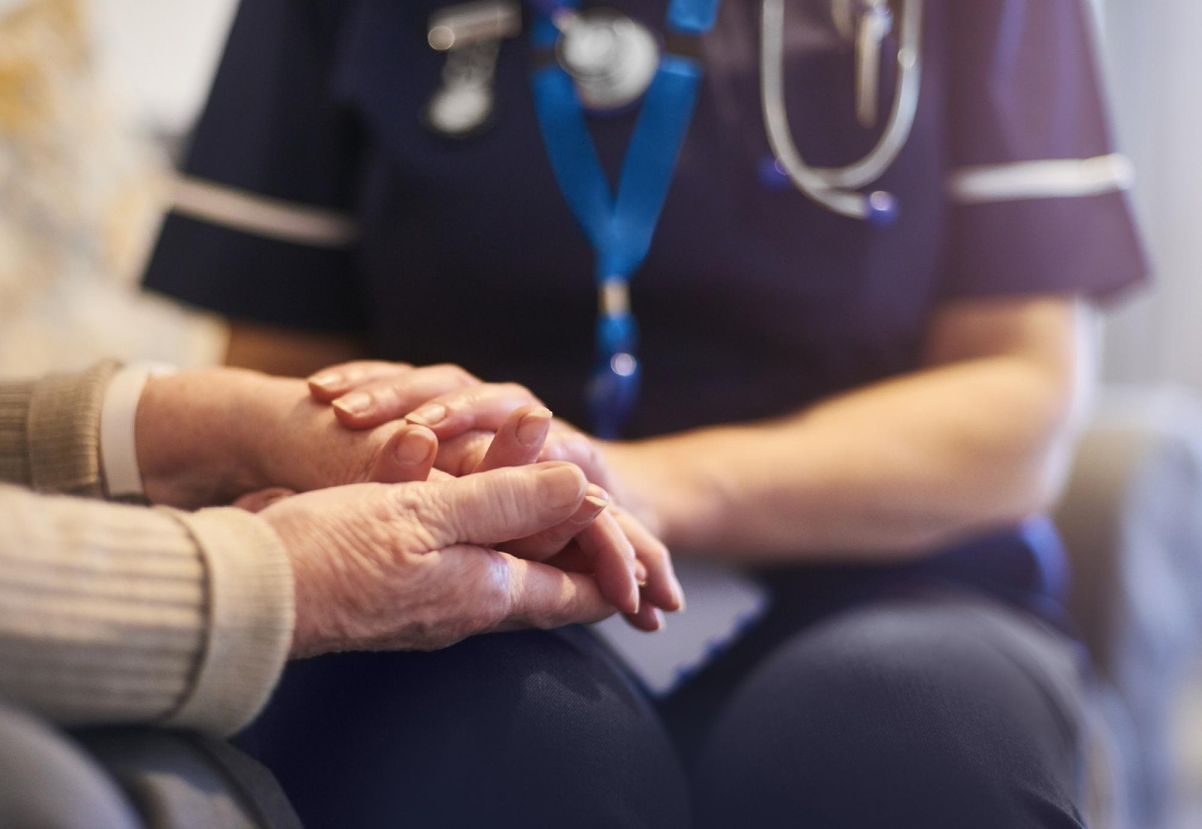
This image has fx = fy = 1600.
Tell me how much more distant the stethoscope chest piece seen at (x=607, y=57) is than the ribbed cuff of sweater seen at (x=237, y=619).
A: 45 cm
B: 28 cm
B: 28 cm
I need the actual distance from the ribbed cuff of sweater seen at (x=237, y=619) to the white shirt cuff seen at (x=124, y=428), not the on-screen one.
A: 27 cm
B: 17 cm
B: 17 cm
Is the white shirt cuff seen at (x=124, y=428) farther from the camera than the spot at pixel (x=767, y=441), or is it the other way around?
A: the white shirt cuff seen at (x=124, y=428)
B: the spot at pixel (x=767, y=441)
B: the spot at pixel (x=767, y=441)
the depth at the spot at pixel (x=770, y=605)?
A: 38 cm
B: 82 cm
B: 82 cm
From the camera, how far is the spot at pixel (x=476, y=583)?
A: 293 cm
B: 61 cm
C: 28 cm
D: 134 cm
B: 61 cm
